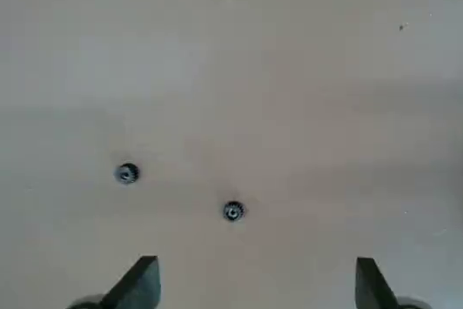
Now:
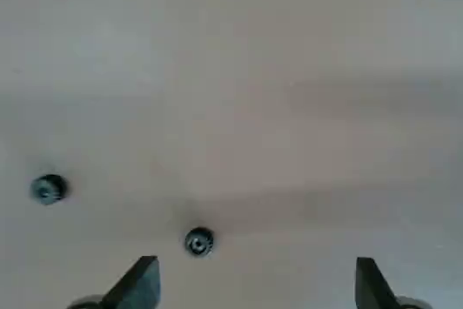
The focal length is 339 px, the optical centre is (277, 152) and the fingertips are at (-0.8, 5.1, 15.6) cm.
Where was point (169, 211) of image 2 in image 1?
[212, 189]
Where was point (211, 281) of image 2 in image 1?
[242, 241]
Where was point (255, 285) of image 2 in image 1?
[274, 244]
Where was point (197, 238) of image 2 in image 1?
[232, 208]
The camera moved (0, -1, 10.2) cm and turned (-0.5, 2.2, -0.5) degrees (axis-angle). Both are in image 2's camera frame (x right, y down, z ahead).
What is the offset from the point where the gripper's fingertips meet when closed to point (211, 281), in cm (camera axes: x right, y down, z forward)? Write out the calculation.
Match in image 1: (242, 241)
Lens distortion: small
Without the rotation = (242, 241) rotated by (0.5, -2.2, 0.5) degrees = (228, 238)
Parallax in y = 238 - 281 = -43 px
Pixels from centre = 238 - 152 = 86 px
Depth = (focal length * move down - pixels from centre * move ahead) / parallax = (339 * (-1) - 86 * 10.2) / (-43) = (-339 - 877.2) / (-43) = -1216.2 / (-43) = 28.3 cm
Right of the camera = (x - centre x) * depth / focal length = (211 - 277) * 28.3 / 339 = -5.5 cm
Down from the camera = (y - centre y) * depth / focal length = (281 - 152) * 28.3 / 339 = 10.8 cm
From the fingertips = (right, down, depth) - fingertips = (-5.5, 10.8, 28.3) - (-0.8, 5.1, 15.6) = (-4.7, 5.7, 12.7) cm
Between the fingers? no
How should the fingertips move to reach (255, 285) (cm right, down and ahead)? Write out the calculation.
Match in image 1: (274, 244)
Lens distortion: small
Without the rotation = (274, 244) rotated by (0.5, -2.2, 0.5) degrees = (260, 241)
Parallax in y = 241 - 285 = -44 px
Pixels from centre = 241 - 152 = 89 px
Depth = (focal length * move down - pixels from centre * move ahead) / parallax = (339 * (-1) - 89 * 10.2) / (-44) = (-339 - 907.8) / (-44) = -1246.8 / (-44) = 28.3 cm
Right of the camera = (x - centre x) * depth / focal length = (255 - 277) * 28.3 / 339 = -1.8 cm
Down from the camera = (y - centre y) * depth / focal length = (285 - 152) * 28.3 / 339 = 11.1 cm
From the fingertips = (right, down, depth) - fingertips = (-1.8, 11.1, 28.3) - (-0.8, 5.1, 15.6) = (-1.0, 6.0, 12.7) cm
Between the fingers? no
